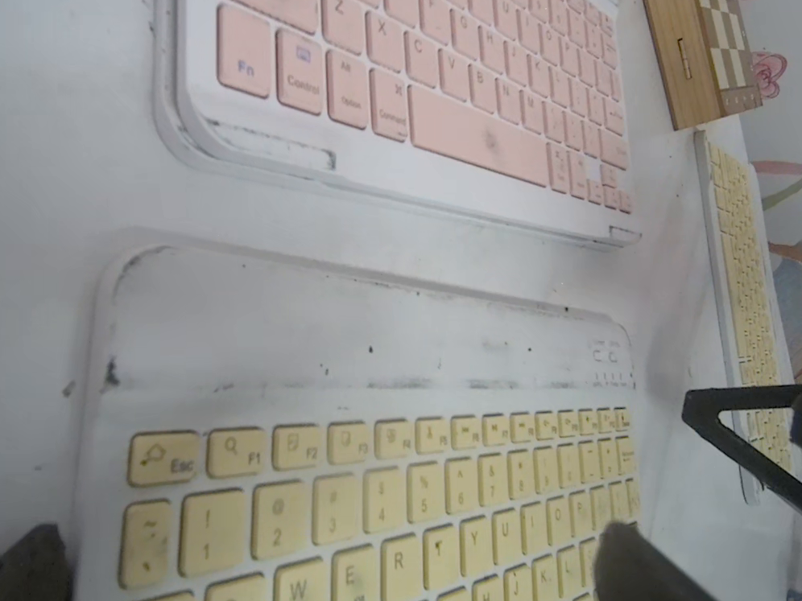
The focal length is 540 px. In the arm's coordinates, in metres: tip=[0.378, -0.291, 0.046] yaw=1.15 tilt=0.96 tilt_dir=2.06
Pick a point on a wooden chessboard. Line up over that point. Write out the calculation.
Wooden chessboard: pixel (681, 10)
Spot straight below the gripper: (256, 530)
Offset right in the image ≈ 0.302 m
Offset up in the image ≈ 0.250 m
Image right, in the arm's axes = (cos(yaw), sin(yaw)) = (cos(1.15), sin(1.15)) = (0.408, 0.913)
Image up, in the arm's axes = (-sin(yaw), cos(yaw)) = (-0.913, 0.408)
Move = offset right × image right + offset up × image up = 0.302 × (0.408, 0.913) + 0.250 × (-0.913, 0.408) = (-0.105, 0.378) m
Target = tip + move = (0.378, -0.291) + (-0.105, 0.378) = (0.273, 0.087) m
Length of the move = √((-0.105)² + 0.378²) = 0.392 m
Lined up already (within 0.02 m)? 0.392 ≥ 0.02, so no
